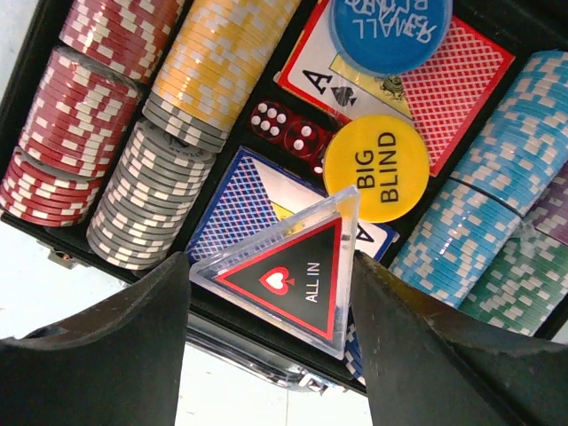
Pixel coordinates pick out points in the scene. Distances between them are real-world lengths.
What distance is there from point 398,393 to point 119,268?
14.6 centimetres

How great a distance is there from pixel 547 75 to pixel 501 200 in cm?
5.7

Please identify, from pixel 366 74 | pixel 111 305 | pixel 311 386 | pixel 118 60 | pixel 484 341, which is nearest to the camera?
pixel 484 341

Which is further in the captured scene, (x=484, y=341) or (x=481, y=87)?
(x=481, y=87)

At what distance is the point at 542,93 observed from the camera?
0.558 feet

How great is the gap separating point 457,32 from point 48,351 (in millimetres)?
194

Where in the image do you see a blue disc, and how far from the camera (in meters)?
(390, 31), 0.164 meters

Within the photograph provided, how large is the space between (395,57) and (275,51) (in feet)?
0.175

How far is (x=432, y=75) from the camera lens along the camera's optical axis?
0.586ft

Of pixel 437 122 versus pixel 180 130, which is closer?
pixel 180 130

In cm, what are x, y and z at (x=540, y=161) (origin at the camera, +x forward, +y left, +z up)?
(17.2, -11.4, 2.3)

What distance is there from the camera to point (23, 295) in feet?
0.731

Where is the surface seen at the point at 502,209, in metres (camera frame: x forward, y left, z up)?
(0.177, -0.100, 0.001)

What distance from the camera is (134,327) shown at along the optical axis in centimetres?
8.2

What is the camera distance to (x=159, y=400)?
0.327 feet

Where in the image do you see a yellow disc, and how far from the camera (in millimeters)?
[375,168], 178 millimeters

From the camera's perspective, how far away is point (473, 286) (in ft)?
0.629

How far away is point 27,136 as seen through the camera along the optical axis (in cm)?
16.0

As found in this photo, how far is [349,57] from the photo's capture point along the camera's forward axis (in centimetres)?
16.6
